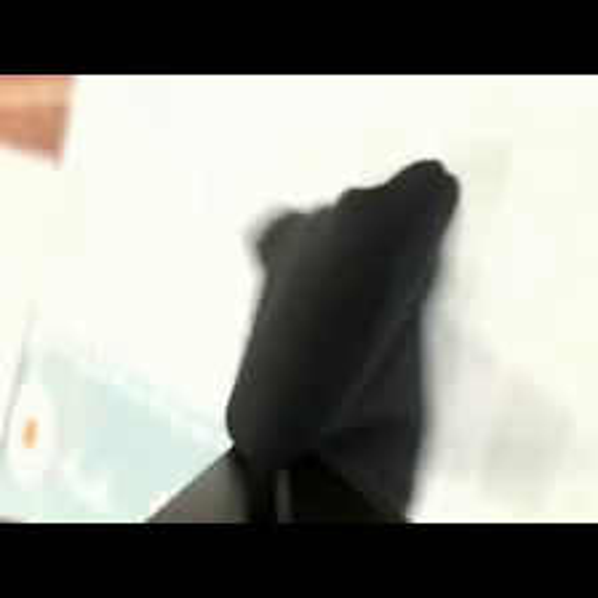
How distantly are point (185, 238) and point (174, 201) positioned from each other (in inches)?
1.86

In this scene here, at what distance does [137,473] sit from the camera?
0.62 m

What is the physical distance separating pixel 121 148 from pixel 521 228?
1.624ft

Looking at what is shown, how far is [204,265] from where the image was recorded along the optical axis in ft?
1.91

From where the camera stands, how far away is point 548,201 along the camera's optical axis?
35.3cm

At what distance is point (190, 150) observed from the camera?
61.3 centimetres

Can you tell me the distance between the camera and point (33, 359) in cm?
81.7

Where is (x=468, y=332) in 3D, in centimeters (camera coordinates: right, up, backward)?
(13.2, 0.0, -38.6)

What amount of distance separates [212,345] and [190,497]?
422 mm

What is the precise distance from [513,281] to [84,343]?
512mm

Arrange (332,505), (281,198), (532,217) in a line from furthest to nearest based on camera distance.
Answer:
(281,198), (532,217), (332,505)

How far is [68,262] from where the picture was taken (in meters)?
0.78

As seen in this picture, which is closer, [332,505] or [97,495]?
[332,505]

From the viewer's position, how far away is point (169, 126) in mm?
644

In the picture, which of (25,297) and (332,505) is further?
(25,297)

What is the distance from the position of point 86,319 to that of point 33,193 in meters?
0.26

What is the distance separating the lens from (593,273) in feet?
1.10

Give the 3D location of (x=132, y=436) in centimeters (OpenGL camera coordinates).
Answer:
(-13.3, -10.9, -63.9)

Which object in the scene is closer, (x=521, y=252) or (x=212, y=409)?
(x=521, y=252)

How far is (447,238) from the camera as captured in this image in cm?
40.2

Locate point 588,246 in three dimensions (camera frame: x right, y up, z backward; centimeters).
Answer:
(18.1, 4.7, -33.8)

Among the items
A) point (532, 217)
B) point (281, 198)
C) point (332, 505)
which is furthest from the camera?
point (281, 198)

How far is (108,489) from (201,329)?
0.22 meters
